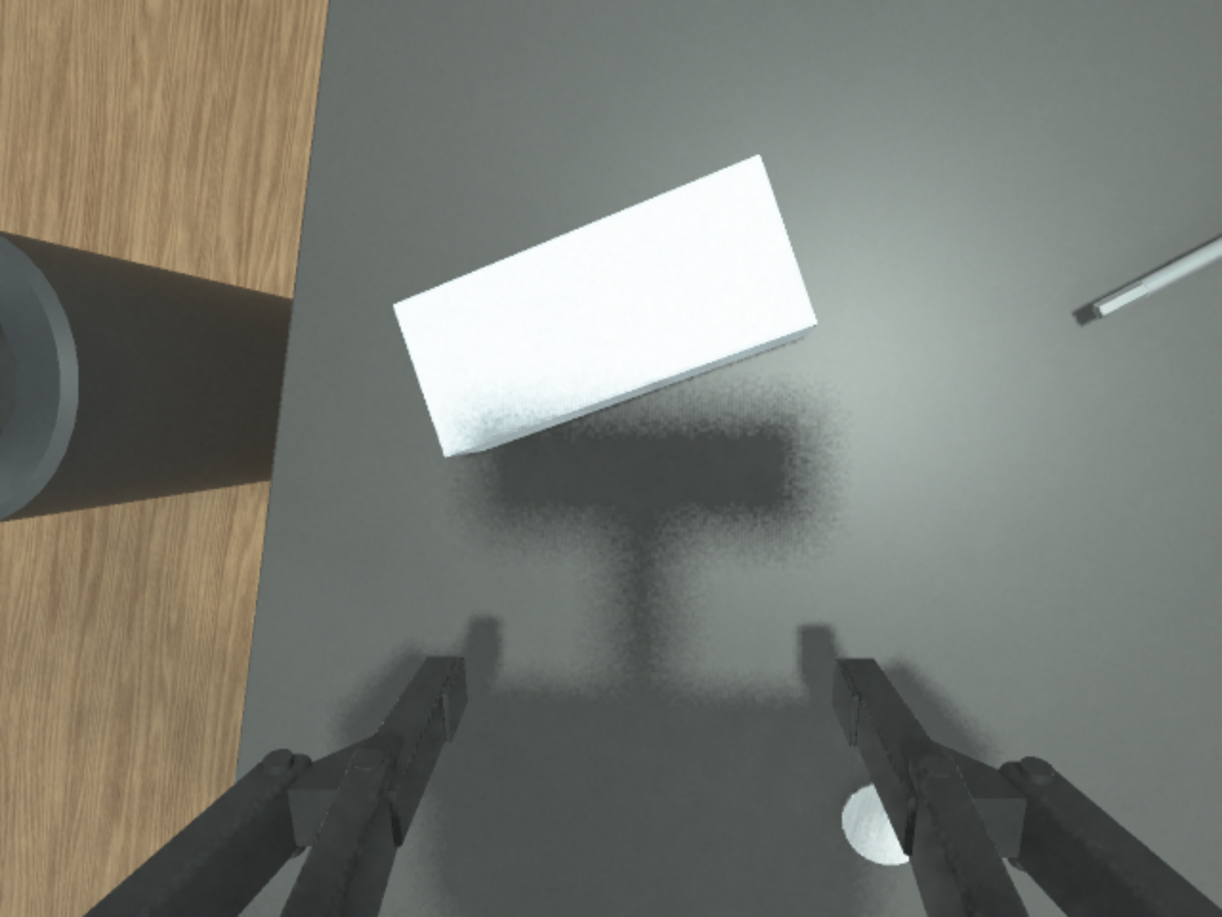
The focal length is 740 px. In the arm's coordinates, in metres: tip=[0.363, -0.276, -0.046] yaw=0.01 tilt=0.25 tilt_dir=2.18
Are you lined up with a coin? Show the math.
Coin: at (871, 828)
Where the gripper would land: (671, 616)
Offset right in the image ≈ 0.051 m
Offset up in the image ≈ -0.054 m
Image right, in the arm's axes = (cos(yaw), sin(yaw)) = (cos(0.01), sin(0.01)) = (1.000, 0.010)
Image up, in the arm's axes = (-sin(yaw), cos(yaw)) = (-0.010, 1.000)
Move = offset right * image right + offset up * image up = 0.051 * (1.000, 0.010) + (-0.054) * (-0.010, 1.000) = (0.052, -0.053) m
Goal = tip + move = (0.363, -0.276) + (0.052, -0.053) = (0.415, -0.329) m
Length of the move = sqrt(0.052^2 + (-0.053)^2) = 0.074 m
Lined up (within 0.02 m)? 0.074 >= 0.02, so no
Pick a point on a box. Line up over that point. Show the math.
Box: at (608, 312)
Where the gripper would land: (671, 616)
Offset right in the image ≈ -0.010 m
Offset up in the image ≈ 0.078 m
Image right, in the arm's axes = (cos(yaw), sin(yaw)) = (cos(0.01), sin(0.01)) = (1.000, 0.010)
Image up, in the arm's axes = (-sin(yaw), cos(yaw)) = (-0.010, 1.000)
Move = offset right * image right + offset up * image up = -0.010 * (1.000, 0.010) + 0.078 * (-0.010, 1.000) = (-0.011, 0.078) m
Goal = tip + move = (0.363, -0.276) + (-0.011, 0.078) = (0.352, -0.198) m
Length of the move = sqrt((-0.011)^2 + 0.078^2) = 0.079 m
Lined up before moving (within 0.02 m)? 0.079 >= 0.02, so no
